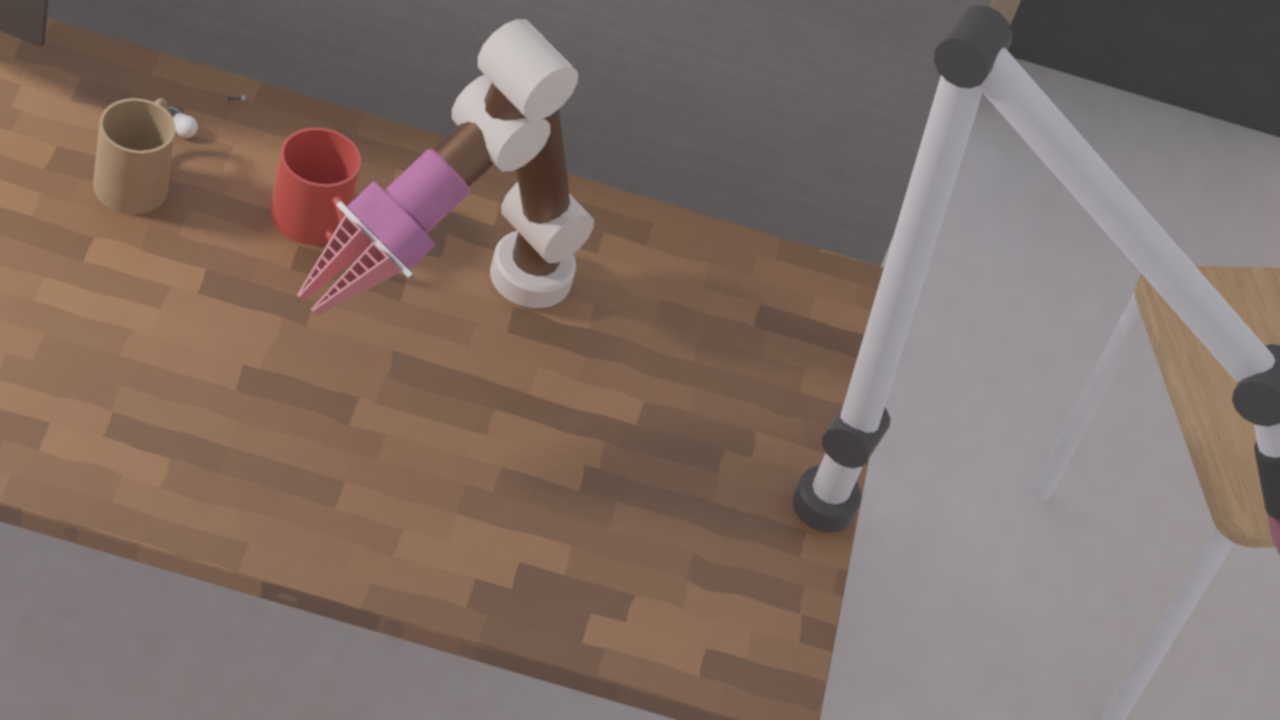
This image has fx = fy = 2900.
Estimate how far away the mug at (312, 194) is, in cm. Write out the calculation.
Physical size ≈ 12.6 cm
Endpoints: (303, 243), (326, 129)
Apparent size = √((326 − 303)² + (243 − 129)²) = 116 px
Depth = focal length × physical size ÷ apparent size = 2900 × 12.6 ÷ 116 = 315.0 cm
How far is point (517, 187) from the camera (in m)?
3.10
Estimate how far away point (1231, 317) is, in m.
2.64
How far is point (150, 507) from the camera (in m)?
2.89
